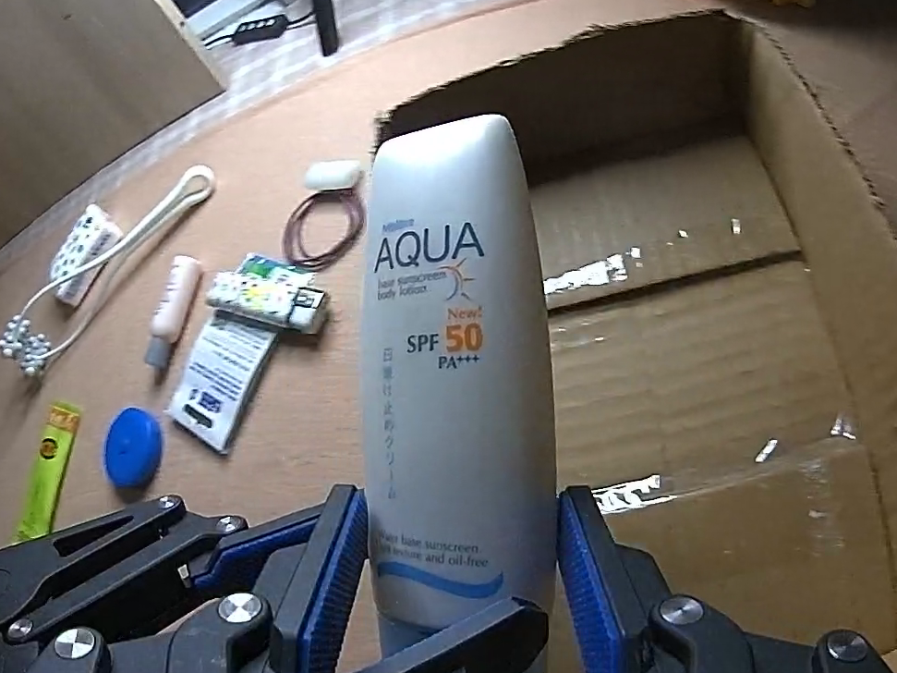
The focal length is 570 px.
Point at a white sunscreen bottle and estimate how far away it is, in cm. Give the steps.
Position in the image: (457, 369)
Opposite edges: (361, 388), (552, 379)
Span in pixels = √((552 − 361)² + (388 − 379)²) = 191 px
True span ≈ 3.7 cm
Depth = focal length × true span ÷ span in pixels = 570 × 3.7 ÷ 191 = 11.0 cm
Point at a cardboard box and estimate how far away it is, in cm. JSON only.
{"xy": [760, 420], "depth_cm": 19.0}
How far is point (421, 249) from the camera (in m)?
0.107
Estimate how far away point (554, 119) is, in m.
0.241
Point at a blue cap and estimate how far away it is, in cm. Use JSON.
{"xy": [134, 440], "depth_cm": 30.3}
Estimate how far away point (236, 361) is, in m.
0.295
